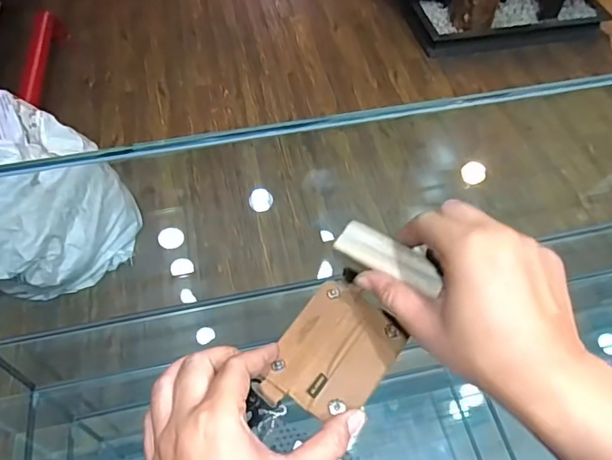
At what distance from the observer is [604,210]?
6.913 feet

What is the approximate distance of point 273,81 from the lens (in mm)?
2551

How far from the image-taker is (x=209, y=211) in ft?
6.70

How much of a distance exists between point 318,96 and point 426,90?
1.816 ft

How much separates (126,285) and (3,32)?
137.5 cm

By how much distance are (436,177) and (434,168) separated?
0.150 ft

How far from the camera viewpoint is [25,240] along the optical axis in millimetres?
1529

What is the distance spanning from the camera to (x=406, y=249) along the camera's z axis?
39.1 cm

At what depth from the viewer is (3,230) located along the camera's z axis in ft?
4.91

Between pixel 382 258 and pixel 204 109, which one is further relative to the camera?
pixel 204 109

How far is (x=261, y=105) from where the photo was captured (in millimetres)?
2427

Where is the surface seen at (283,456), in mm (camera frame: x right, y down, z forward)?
(-14, 141, 316)

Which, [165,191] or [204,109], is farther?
[204,109]

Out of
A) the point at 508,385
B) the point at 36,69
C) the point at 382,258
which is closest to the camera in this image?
the point at 508,385

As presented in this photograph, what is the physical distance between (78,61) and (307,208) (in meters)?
1.51

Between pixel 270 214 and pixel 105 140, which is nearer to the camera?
pixel 270 214

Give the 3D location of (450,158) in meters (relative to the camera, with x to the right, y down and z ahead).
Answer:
(0.722, -0.355, 2.533)

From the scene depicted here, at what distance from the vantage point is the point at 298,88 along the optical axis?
8.194ft

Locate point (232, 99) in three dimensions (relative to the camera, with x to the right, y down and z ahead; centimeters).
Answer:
(-35.8, -63.0, 246.2)

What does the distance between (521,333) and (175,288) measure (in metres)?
1.67

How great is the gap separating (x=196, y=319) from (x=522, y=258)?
5.142 feet

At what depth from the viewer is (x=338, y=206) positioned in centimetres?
201.8

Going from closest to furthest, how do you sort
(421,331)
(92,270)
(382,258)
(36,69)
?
1. (421,331)
2. (382,258)
3. (92,270)
4. (36,69)
